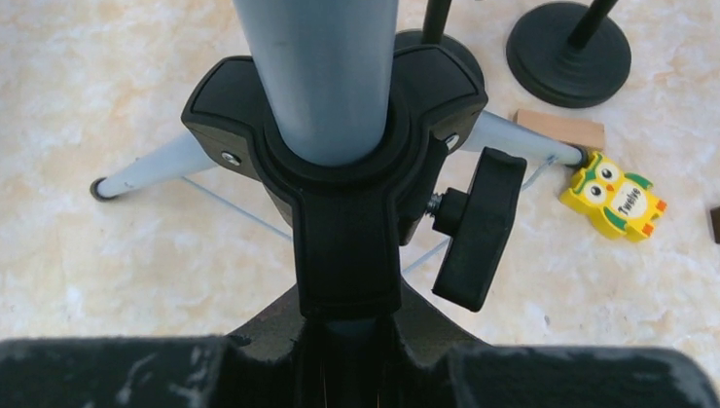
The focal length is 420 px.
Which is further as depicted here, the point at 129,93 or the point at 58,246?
the point at 129,93

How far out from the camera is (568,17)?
38.8cm

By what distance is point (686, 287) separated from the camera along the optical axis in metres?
0.323

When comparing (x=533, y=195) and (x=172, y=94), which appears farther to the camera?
(x=172, y=94)

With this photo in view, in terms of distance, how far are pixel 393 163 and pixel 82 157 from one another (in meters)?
0.362

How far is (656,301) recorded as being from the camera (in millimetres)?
320

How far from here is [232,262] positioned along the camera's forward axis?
32.9 centimetres

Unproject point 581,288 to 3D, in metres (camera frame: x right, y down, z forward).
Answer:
(0.172, 0.066, 0.323)

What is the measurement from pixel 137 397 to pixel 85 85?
1.438 ft

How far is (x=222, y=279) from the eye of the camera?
32.4 centimetres

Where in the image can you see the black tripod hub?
(342, 175)

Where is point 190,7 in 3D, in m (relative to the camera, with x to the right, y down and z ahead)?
(-0.168, -0.194, 0.412)

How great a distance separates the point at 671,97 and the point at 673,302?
191 millimetres

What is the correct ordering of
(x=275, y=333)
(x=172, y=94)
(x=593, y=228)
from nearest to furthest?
1. (x=275, y=333)
2. (x=593, y=228)
3. (x=172, y=94)

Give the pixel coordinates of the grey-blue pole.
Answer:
(317, 50)

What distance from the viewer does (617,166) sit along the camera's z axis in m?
0.338

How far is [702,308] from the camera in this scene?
0.318 metres

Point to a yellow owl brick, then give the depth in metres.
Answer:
(615,196), 0.329 metres

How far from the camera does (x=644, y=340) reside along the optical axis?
0.310m

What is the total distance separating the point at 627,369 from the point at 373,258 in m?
0.057
